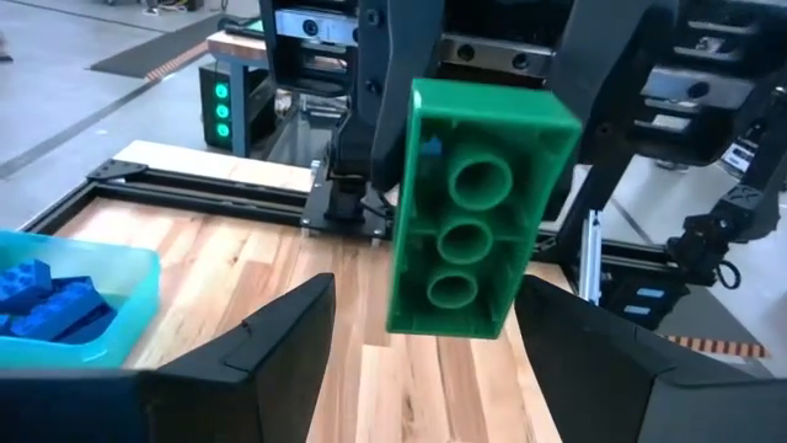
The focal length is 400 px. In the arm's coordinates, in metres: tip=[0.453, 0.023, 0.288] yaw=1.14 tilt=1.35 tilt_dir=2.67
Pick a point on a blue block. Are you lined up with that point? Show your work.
Blue block: pixel (75, 300)
Where the gripper would land, going straight down: (433, 294)
Gap right in the picture ≈ -0.280 m
Gap up in the picture ≈ 0.194 m
Picture right, in the arm's axes = (cos(yaw), sin(yaw)) = (cos(1.14), sin(1.14)) = (0.418, 0.909)
Picture up, in the arm's axes = (-sin(yaw), cos(yaw)) = (-0.909, 0.418)
Move = gap right · picture right + gap up · picture up = -0.280 · (0.418, 0.909) + 0.194 · (-0.909, 0.418) = (-0.293, -0.173) m
Goal = tip + move = (0.453, 0.023) + (-0.293, -0.173) = (0.160, -0.150) m
Distance to move = √((-0.293)² + (-0.173)²) = 0.340 m
Lined up (within 0.02 m)? 0.340 ≥ 0.02, so no
